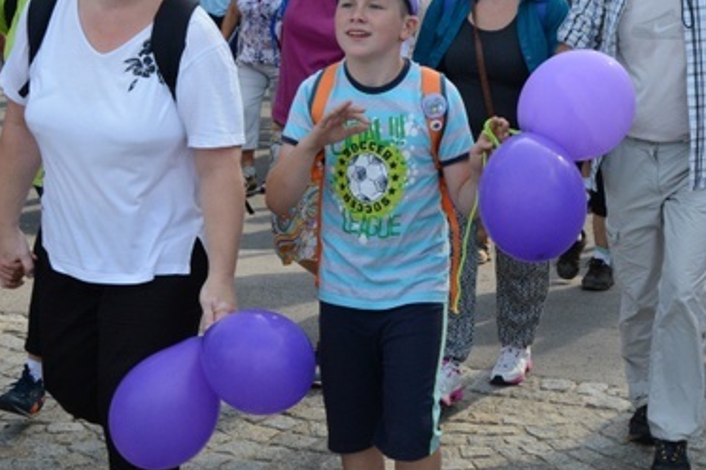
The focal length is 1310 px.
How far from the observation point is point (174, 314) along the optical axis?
11.4 ft

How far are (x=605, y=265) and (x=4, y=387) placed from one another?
132 inches

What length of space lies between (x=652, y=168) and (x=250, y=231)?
4.38 metres

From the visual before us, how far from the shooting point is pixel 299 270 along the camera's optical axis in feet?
25.4

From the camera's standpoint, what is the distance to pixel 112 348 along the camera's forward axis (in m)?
3.49

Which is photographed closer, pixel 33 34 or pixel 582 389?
pixel 33 34

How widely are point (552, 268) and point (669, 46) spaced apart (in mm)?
3344

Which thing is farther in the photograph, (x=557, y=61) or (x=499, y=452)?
(x=499, y=452)

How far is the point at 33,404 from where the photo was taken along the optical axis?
5.17 meters

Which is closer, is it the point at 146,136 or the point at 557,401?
the point at 146,136

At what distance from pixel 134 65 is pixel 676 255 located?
2.13 metres

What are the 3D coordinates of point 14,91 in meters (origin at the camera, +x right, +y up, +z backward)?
(-0.92, 0.39, -3.62)

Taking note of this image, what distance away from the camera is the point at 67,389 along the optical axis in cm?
367

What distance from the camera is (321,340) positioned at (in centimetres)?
366

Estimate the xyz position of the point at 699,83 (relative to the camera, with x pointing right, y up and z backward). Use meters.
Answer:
(1.18, 0.51, -4.41)

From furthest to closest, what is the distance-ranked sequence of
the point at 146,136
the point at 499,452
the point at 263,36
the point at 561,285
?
the point at 263,36
the point at 561,285
the point at 499,452
the point at 146,136

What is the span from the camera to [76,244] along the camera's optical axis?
3477 mm

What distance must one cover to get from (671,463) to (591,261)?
294 cm

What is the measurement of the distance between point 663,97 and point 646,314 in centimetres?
86

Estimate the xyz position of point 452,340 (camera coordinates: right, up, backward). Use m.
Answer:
(0.41, -0.43, -5.41)

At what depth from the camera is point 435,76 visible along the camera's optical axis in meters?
3.58

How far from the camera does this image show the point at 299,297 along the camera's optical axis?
7087mm

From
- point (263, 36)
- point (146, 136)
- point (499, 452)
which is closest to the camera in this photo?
point (146, 136)
